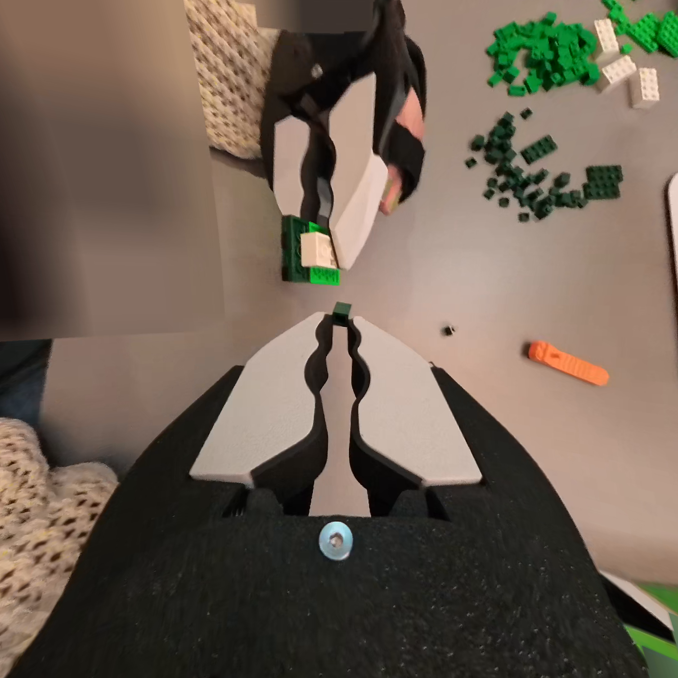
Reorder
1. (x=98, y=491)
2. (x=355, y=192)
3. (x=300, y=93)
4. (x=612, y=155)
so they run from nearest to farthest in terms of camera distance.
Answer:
(x=355, y=192), (x=300, y=93), (x=98, y=491), (x=612, y=155)

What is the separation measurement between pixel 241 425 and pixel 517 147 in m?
0.347

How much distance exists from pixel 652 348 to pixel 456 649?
35.2 cm

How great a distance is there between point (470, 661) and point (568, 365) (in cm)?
28.0

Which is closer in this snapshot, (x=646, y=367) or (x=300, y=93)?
(x=300, y=93)

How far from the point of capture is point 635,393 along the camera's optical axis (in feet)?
0.847

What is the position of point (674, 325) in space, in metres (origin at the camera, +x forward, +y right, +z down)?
(0.267, 0.307, -0.013)

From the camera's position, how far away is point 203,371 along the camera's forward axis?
0.787 ft

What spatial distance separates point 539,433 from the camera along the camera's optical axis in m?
0.250

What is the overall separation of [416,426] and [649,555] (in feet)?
1.093

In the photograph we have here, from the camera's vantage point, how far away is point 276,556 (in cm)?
4.7

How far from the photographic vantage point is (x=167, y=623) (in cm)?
4.0

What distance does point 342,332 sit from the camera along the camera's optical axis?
25.0 centimetres

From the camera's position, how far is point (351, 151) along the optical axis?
0.146 metres

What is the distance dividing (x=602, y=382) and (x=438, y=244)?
185 mm

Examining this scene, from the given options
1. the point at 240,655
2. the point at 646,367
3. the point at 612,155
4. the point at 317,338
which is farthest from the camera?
the point at 612,155

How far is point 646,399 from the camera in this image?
0.846 feet

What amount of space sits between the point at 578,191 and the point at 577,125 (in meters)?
0.071

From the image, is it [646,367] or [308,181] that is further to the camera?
[646,367]

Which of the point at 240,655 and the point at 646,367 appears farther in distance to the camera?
the point at 646,367

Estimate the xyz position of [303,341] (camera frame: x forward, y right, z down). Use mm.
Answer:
(106, -13, 1)

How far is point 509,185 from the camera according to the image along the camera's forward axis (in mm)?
262

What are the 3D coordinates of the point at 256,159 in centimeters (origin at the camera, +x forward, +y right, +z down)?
(26.1, -7.5, -16.1)
